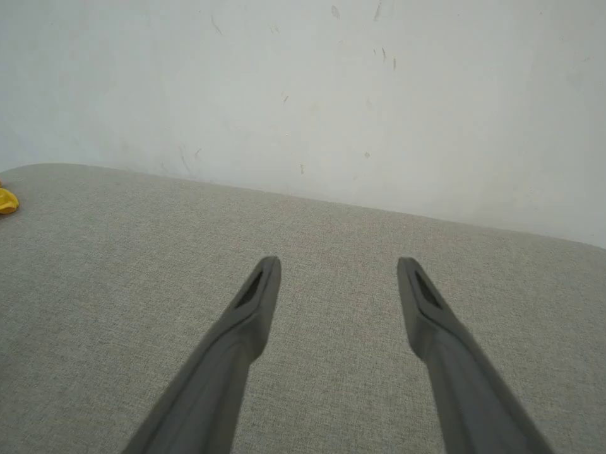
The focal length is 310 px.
camera to pixel (35, 161) distance pls
a) 0.231 m b) 0.442 m c) 0.844 m d) 0.121 m
c
Report the depth value at pixel (157, 199).
a) 0.465 m b) 0.244 m
a
Estimate the camera's range to pixel (566, 242).
a) 0.258 m b) 0.428 m c) 0.710 m
b
I need to know: is pixel (91, 417) over 0.31 m from the camera?
a) No b) Yes
a
the depth at pixel (598, 132)?
a) 0.217 m b) 0.418 m
b
How far does the camera sit from pixel (279, 45)?
a) 0.506 m b) 0.325 m
a
